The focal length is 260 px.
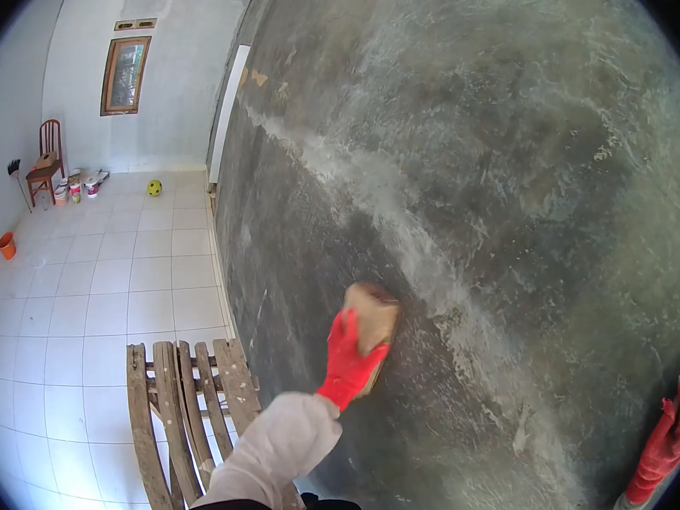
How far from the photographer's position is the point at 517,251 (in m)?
0.26

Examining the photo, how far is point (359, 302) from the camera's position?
1.437ft

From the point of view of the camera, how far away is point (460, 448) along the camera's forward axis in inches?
11.77

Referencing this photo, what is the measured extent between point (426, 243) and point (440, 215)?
1.85 inches

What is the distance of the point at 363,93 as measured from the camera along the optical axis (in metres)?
0.46

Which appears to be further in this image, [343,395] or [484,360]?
[343,395]

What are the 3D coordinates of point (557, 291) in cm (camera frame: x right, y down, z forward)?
(24.0, 3.7, 21.1)

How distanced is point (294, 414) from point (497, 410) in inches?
11.90

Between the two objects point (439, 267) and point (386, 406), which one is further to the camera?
point (386, 406)

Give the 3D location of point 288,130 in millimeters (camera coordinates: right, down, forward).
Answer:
(-164, -409, 772)

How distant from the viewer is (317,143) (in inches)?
24.53

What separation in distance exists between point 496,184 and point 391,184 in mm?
188

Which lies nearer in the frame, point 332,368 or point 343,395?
point 343,395

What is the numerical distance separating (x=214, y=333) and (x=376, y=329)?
1.71 metres

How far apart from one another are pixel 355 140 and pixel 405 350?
1.350 feet

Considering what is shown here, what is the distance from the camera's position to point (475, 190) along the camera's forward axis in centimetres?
29.8

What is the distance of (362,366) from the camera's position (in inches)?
16.35

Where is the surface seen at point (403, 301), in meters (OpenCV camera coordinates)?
(0.104, 0.076, 0.415)

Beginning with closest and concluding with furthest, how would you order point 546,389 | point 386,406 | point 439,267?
point 546,389 → point 439,267 → point 386,406

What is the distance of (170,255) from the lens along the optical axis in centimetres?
204.9

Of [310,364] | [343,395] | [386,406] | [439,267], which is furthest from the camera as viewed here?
[310,364]

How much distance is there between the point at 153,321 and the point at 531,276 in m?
2.13

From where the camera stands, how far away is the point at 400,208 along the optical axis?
0.41 metres
